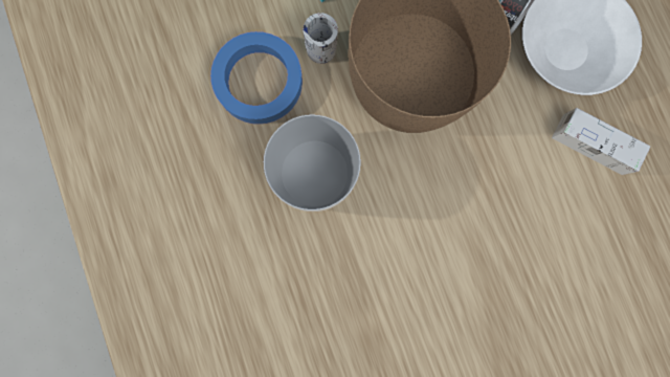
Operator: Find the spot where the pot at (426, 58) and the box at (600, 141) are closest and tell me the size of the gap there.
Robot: 108 millimetres
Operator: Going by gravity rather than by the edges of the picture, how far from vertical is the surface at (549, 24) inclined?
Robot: 50 deg
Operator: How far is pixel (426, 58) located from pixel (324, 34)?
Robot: 132 millimetres
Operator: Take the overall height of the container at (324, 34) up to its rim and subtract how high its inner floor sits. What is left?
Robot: 52 millimetres
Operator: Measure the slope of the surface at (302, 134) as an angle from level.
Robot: 80 deg
